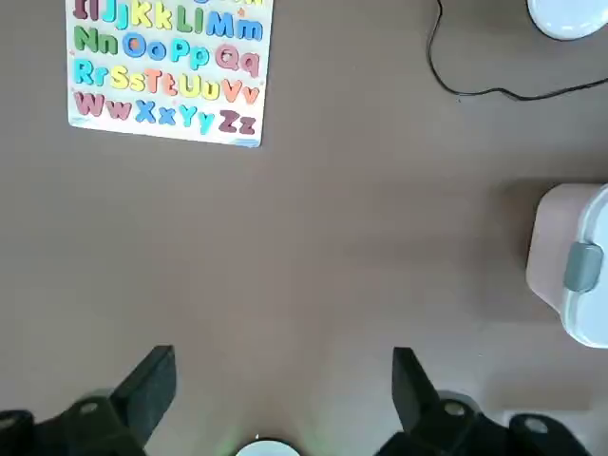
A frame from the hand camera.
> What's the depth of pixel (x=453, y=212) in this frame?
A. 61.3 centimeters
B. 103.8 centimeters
A
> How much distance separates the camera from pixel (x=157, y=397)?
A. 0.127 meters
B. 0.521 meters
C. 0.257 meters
A
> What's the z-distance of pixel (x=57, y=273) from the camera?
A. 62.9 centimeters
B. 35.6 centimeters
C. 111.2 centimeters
A
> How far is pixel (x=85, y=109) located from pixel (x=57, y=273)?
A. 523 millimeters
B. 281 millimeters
B
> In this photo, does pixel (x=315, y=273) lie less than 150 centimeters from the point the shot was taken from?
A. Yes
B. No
A
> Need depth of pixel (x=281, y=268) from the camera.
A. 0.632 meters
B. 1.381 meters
A
